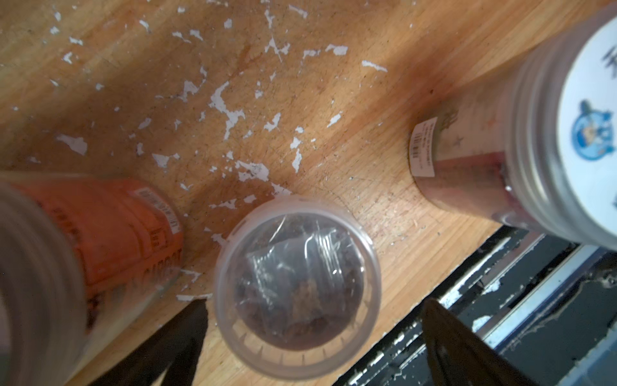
Comparing point (356, 46) with the carrot-label jar at (116, 234), the nearer to the camera is the carrot-label jar at (116, 234).
The z-distance from the camera to point (470, 169) is 4.2 in.
The photo places point (541, 342) at a depth of 6.8 in.
Seen from the camera, point (434, 75) lies at a depth of 6.1 in.
The depth of point (480, 30) is 6.2 in.
Point (69, 54) has a depth from the camera of 5.2 in.
The scene depth at point (217, 72) is 5.5 in.
